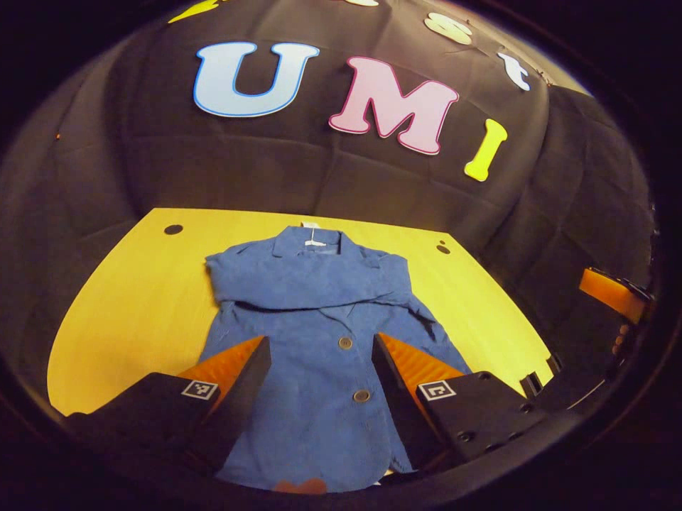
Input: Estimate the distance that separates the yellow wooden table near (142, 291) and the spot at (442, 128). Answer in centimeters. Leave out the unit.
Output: 89.1
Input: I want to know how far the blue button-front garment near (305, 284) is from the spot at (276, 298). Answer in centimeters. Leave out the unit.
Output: 6.6
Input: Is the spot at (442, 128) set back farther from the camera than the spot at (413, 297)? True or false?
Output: true
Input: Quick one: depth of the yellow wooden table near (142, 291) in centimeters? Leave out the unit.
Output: 29.0
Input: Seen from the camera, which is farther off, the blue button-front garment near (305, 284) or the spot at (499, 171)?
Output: spot at (499, 171)
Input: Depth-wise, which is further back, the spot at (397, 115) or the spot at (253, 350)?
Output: spot at (397, 115)
